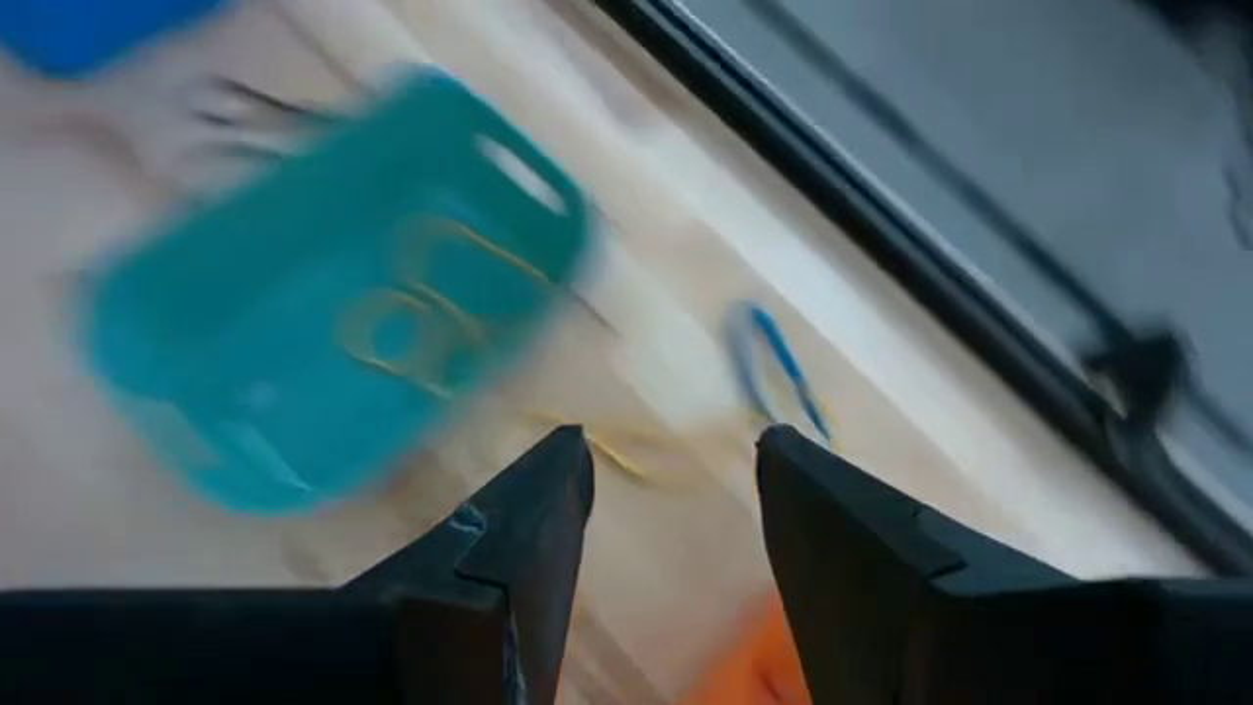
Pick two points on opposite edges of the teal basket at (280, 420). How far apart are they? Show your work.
Real size ≈ 10.7 cm
Edge pixels: (272, 172), (430, 432)
Size in the image = √((430 − 272)² + (432 − 172)²) = 304 px
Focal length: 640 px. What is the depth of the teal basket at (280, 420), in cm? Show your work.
Distance = focal length × real size ÷ size in the image = 640 × 10.7 ÷ 304 = 22.5 cm
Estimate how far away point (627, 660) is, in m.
0.234
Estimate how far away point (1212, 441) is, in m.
0.288
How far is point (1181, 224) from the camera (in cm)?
141.7
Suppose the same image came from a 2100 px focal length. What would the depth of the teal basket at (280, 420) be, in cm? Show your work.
Distance = focal length × real size ÷ size in the image = 2100 × 10.7 ÷ 304 = 73.9 cm
